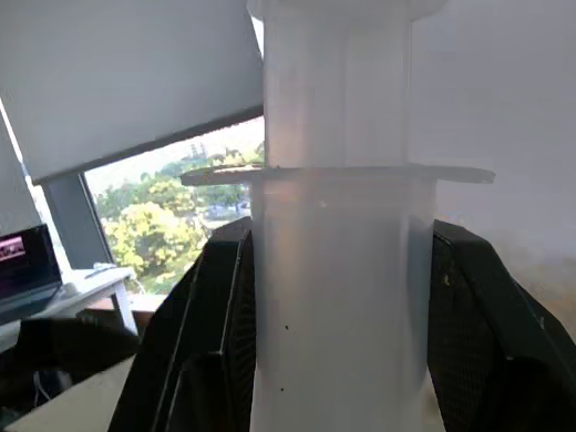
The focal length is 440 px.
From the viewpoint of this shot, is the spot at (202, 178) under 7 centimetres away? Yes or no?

No.

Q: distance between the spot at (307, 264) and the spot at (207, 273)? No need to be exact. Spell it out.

Two centimetres.

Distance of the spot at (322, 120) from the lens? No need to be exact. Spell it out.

Eight centimetres.

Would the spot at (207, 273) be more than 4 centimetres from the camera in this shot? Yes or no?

Yes.

